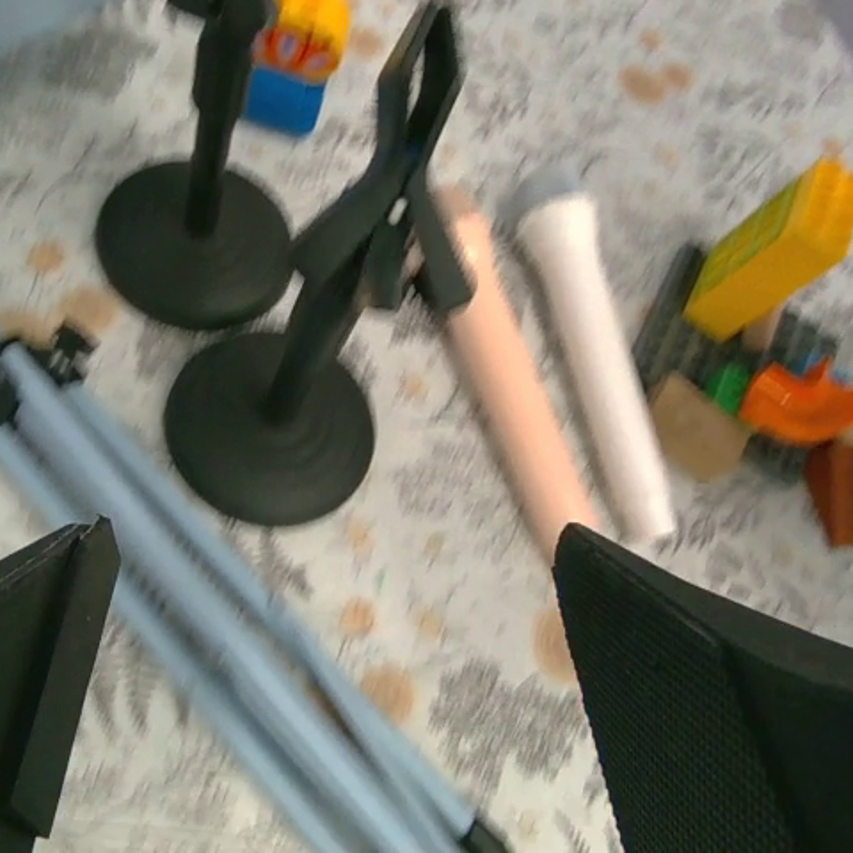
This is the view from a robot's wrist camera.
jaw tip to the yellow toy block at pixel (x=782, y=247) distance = 38.9 centimetres
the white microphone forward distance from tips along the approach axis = 31.5 centimetres
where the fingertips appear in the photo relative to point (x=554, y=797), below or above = above
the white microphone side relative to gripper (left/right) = right
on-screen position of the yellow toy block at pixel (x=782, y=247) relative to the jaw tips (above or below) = above
